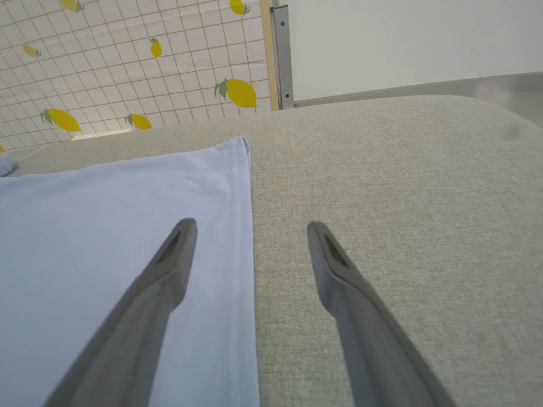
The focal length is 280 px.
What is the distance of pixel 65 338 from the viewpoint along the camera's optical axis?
6.04 inches

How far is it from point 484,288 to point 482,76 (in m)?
1.12

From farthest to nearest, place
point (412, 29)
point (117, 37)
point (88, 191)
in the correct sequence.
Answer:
1. point (412, 29)
2. point (117, 37)
3. point (88, 191)

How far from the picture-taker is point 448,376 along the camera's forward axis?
0.13 metres

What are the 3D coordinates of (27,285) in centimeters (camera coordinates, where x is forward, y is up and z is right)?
(18.1, -6.0, -17.5)

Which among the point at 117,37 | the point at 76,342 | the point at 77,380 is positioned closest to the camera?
the point at 77,380

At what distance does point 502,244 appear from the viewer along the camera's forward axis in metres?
0.18

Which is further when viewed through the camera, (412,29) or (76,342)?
(412,29)

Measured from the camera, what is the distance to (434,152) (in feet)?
0.85

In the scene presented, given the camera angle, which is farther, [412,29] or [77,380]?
[412,29]

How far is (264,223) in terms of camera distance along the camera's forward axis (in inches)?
8.13

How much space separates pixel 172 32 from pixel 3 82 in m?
0.58

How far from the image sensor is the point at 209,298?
0.17m

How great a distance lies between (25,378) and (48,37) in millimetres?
908

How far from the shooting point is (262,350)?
145mm

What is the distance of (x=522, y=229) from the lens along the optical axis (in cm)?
19.2

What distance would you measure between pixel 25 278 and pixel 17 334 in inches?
1.77

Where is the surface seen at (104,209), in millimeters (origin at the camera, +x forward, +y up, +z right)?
(233, -5, -147)

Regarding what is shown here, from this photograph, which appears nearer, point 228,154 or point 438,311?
point 438,311

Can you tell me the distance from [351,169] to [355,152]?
2.7 centimetres

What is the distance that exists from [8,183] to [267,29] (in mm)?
668

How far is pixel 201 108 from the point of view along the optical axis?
845 millimetres

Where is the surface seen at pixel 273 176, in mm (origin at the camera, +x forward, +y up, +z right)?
(247, 23, 2)
